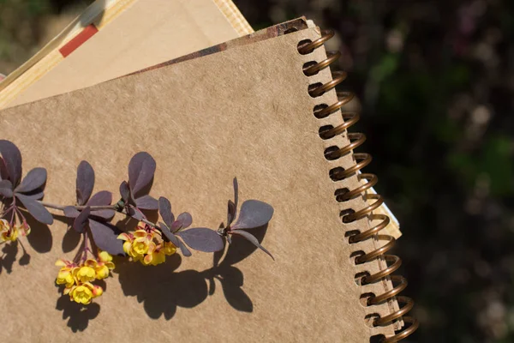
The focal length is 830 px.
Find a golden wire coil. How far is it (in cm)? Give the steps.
Location: (360, 190)
Opposite edges: (313, 41), (403, 337)
Size in the image = √((403 − 313)² + (337 − 41)²) = 309 px
Physical size ≈ 10.7 cm
Depth = focal length × physical size / size in the image = 830 × 10.7 / 309 = 28.7 cm
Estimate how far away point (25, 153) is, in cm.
29.0
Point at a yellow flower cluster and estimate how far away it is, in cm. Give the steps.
Location: (84, 277)
Opposite edges: (64, 288), (111, 261)
Size in the image = √((111 − 64)² + (288 − 261)²) = 54 px
Physical size ≈ 1.8 cm
Depth = focal length × physical size / size in the image = 830 × 1.8 / 54 = 27.7 cm
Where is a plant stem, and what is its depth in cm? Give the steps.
Location: (96, 209)
Opposite edges: (38, 201), (158, 227)
Size in the image = √((158 − 38)² + (227 − 201)²) = 123 px
Physical size ≈ 4.2 cm
Depth = focal length × physical size / size in the image = 830 × 4.2 / 123 = 28.3 cm
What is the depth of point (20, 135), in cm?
29.0
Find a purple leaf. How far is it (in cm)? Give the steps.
Location: (202, 239)
Opposite edges: (177, 233), (223, 245)
Size in the image = √((223 − 177)² + (245 − 233)²) = 48 px
Physical size ≈ 1.6 cm
Depth = focal length × physical size / size in the image = 830 × 1.6 / 48 = 27.7 cm
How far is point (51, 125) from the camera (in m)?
0.290
